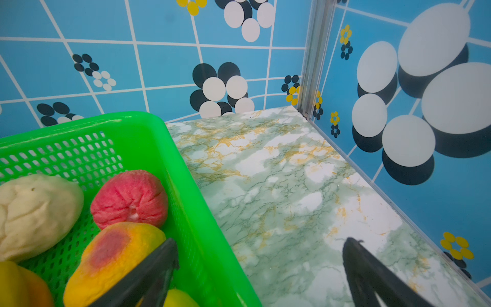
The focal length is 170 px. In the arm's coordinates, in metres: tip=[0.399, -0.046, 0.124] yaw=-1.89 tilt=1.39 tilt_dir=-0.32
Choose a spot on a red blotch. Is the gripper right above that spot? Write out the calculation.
Red blotch: at (114, 254)
Spot straight below the gripper: below the picture
Gap right in the picture: about -0.109 m
Gap up in the picture: about 0.014 m
Picture right, in the arm's axes = (cos(yaw), sin(yaw)) = (cos(-1.89), sin(-1.89)) = (-0.314, -0.949)
Picture up, in the arm's axes = (-sin(yaw), cos(yaw)) = (0.949, -0.314)
Move = gap right * picture right + gap up * picture up = -0.109 * (-0.314, -0.949) + 0.014 * (0.949, -0.314) = (0.048, 0.099) m
New position = tip + move = (0.399, -0.046) + (0.048, 0.099) = (0.447, 0.053) m
Distance to move = sqrt(0.048^2 + 0.099^2) = 0.110 m
Lined up (within 0.02 m)? 0.110 >= 0.02, so no
